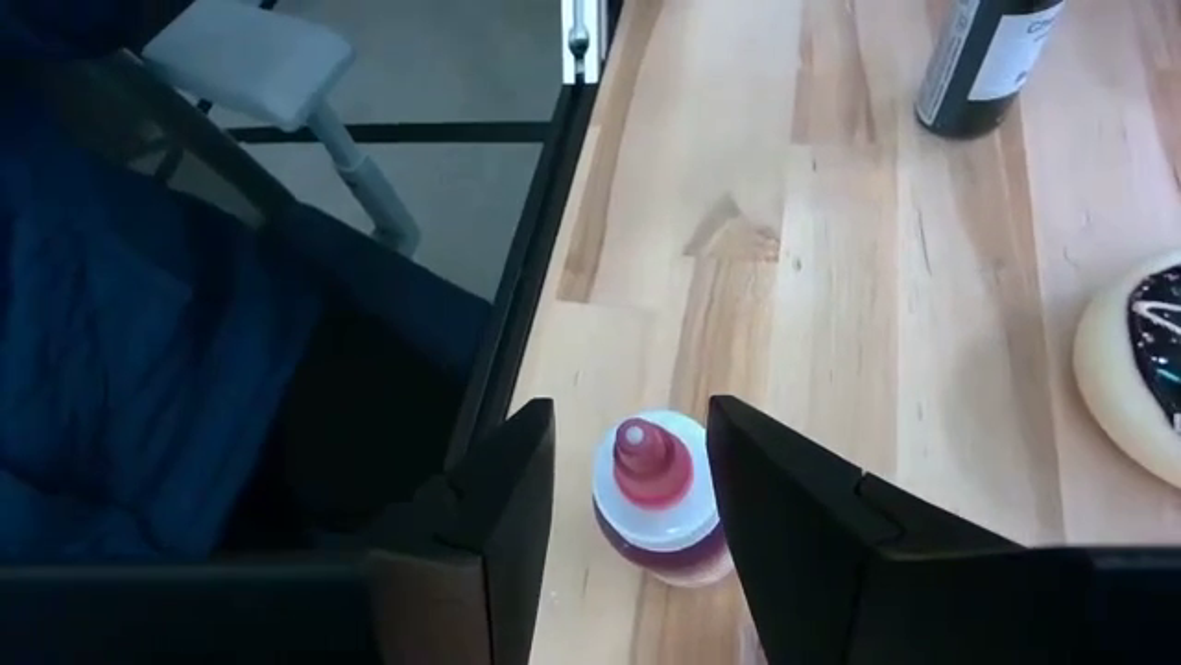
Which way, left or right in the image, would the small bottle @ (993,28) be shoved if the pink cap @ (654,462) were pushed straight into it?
right

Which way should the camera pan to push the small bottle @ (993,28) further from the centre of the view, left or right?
left

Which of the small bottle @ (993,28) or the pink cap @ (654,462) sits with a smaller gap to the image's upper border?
the small bottle

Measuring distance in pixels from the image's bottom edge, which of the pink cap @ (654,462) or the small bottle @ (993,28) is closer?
the pink cap

